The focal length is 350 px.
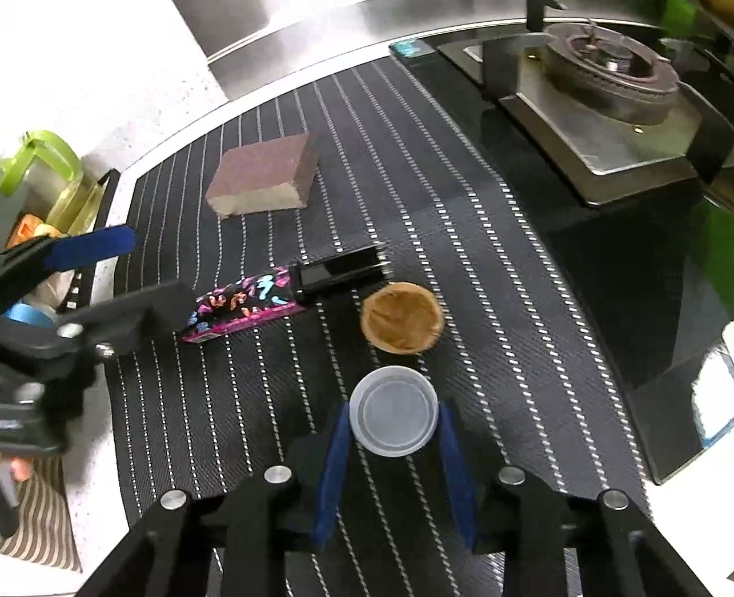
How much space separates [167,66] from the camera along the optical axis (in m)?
0.27

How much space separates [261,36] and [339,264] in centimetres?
28.9

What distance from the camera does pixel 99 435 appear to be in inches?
7.66

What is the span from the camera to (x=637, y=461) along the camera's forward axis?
4.46 inches

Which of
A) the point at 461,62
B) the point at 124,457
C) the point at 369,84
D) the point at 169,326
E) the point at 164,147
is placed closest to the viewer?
the point at 169,326

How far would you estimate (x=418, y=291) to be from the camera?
0.520ft

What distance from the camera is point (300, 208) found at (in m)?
0.22

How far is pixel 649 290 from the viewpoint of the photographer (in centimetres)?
14.0

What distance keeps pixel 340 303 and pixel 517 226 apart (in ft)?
0.34

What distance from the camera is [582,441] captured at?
0.414 ft

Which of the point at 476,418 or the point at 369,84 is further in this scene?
the point at 369,84

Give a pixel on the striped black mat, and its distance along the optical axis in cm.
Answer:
[505,250], 17.3 cm

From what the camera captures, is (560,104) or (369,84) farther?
(369,84)

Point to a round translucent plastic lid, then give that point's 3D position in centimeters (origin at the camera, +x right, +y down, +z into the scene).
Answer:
(395, 419), at (0.9, 4.1, 11.4)

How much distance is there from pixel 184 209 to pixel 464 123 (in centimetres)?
22.9

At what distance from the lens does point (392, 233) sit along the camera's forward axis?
0.20 m

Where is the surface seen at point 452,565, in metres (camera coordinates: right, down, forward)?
(0.036, 0.117, 0.118)

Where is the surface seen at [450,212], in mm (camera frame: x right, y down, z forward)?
(47, -49, 191)

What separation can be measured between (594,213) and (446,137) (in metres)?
0.11
